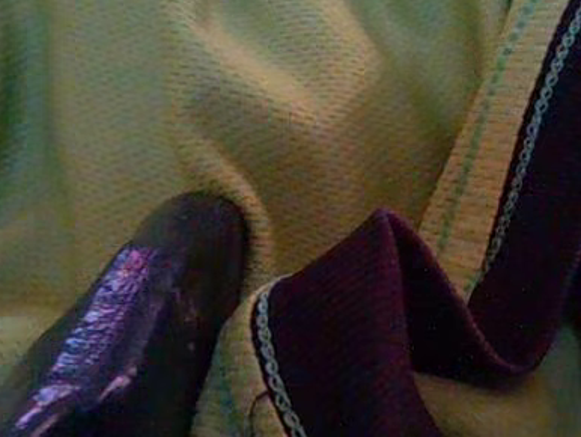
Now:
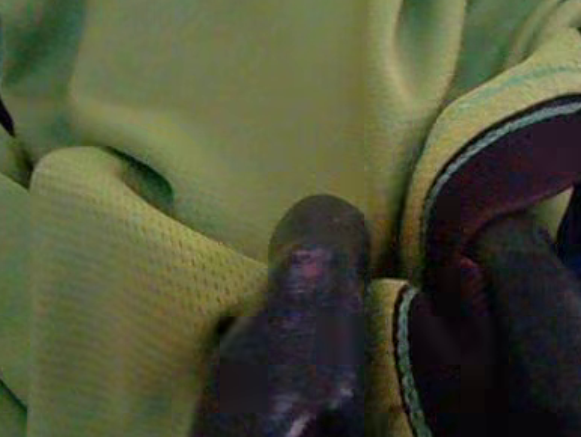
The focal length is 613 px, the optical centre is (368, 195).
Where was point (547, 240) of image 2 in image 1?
on the gripper
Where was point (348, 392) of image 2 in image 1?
on the gripper
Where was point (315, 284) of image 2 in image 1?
on the gripper
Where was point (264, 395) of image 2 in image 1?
on the gripper
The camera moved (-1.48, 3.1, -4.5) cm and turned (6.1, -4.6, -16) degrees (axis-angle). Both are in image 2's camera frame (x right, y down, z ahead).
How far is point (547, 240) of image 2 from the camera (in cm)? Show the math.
In image 1: it moves with the camera, so can't triangulate
Depth: about 8.6 cm
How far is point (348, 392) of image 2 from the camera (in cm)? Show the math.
In image 1: it moves with the camera, so can't triangulate
Depth: about 5.8 cm
